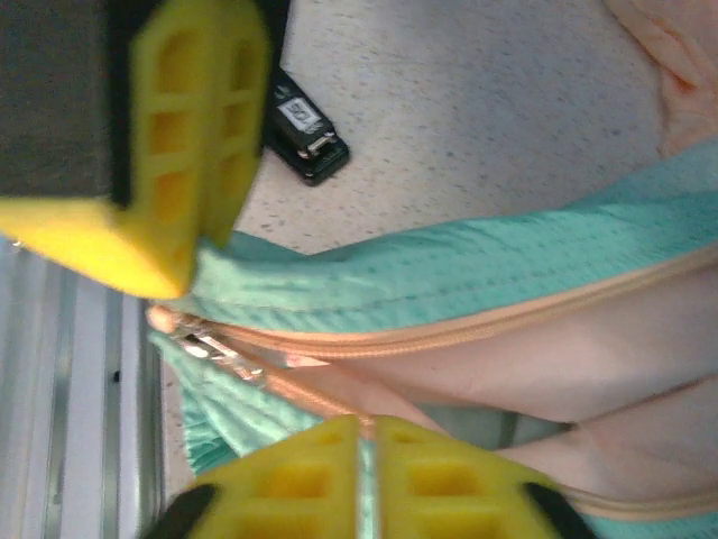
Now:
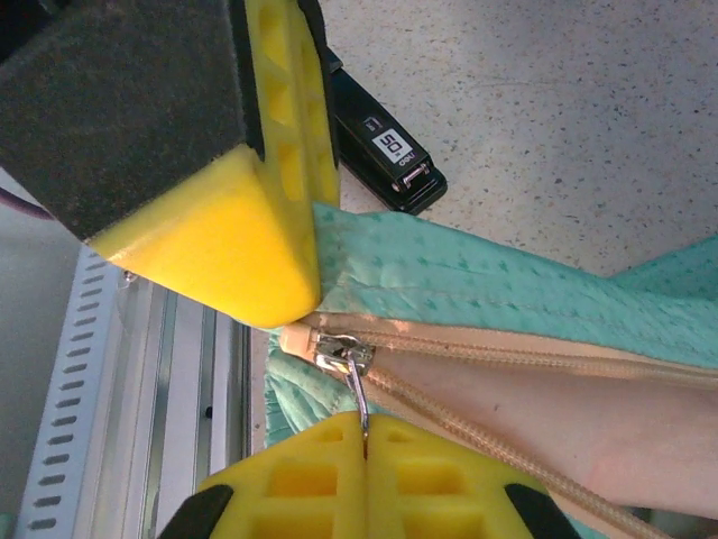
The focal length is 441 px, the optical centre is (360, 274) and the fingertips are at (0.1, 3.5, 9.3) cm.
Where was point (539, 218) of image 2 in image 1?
[432, 187]
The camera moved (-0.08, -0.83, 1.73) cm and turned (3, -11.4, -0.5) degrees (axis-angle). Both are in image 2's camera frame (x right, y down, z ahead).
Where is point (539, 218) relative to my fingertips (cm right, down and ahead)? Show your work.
Same point in image 1: (432, 187)
Lens distortion: small
With the camera's turn undone = (432, 187) rotated by (-3, 11.4, 0.5) degrees = (526, 208)
Parallax in x = 526 - 539 = -13 px
Pixels from centre = 526 - 360 = 166 px
Depth = (focal length * move right - pixels from centre * move ahead) / parallax = (441 * (-0.08) - 166 * 1.73) / (-13) = (-35.28 - 287.18) / (-13) = -322.46 / (-13) = 24.8 cm
Right of the camera = (x - centre x) * depth / focal length = (539 - 360) * 24.8 / 441 = 10.1 cm
Down from the camera = (y - centre y) * depth / focal length = (218 - 274) * 24.8 / 441 = -3.1 cm
From the fingertips = (right, down, depth) - fingertips = (10.1, -3.1, 24.8) - (0.1, 3.5, 9.3) = (10.0, -6.6, 15.5) cm
Between the fingers? no
